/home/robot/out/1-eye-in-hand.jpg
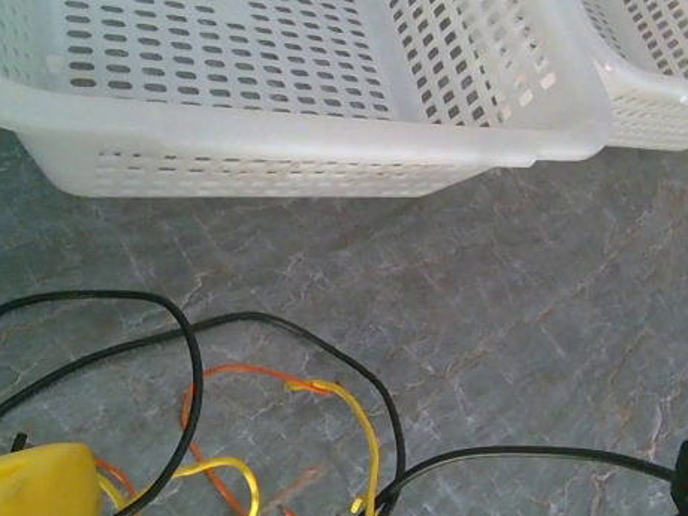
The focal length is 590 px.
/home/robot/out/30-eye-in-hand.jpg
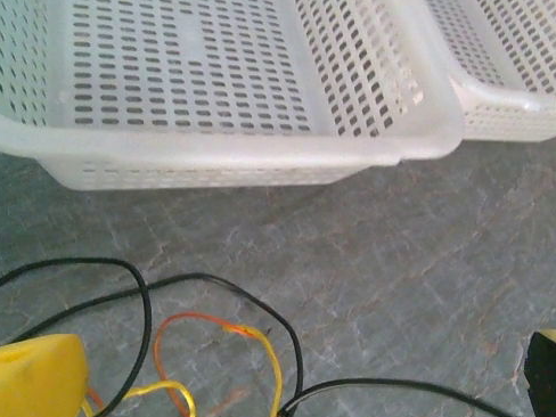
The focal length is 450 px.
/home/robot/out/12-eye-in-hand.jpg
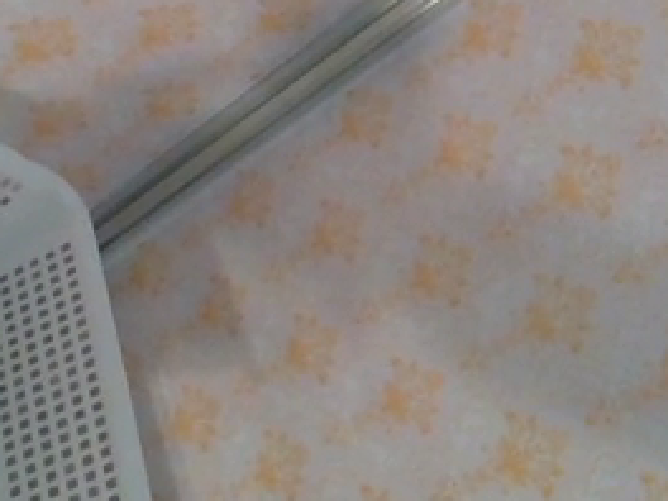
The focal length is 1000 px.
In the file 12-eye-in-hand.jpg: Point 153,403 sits 87.3 centimetres from the camera.
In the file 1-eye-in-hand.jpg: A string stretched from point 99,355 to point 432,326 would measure 15.6 centimetres.
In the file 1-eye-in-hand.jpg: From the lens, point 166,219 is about 26.8 centimetres away.
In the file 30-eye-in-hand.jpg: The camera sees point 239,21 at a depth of 38.6 centimetres.
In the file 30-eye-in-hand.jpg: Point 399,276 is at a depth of 32.8 centimetres.
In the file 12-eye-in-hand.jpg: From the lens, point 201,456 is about 83.8 centimetres away.
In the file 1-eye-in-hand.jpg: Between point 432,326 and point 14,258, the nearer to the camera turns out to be point 14,258.
